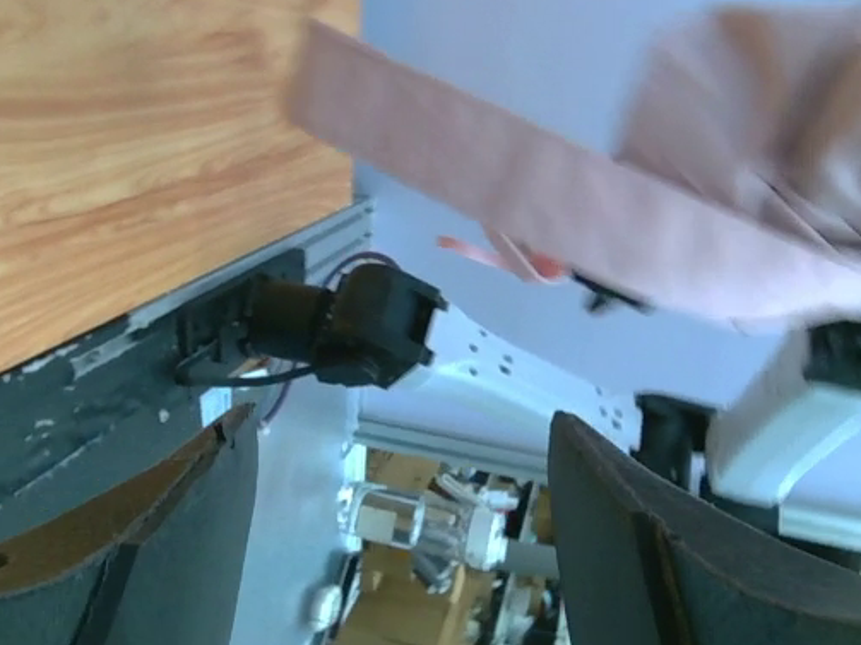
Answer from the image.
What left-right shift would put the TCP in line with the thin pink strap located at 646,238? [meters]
0.079 m right
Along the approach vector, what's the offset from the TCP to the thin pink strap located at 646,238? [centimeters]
8.0 cm
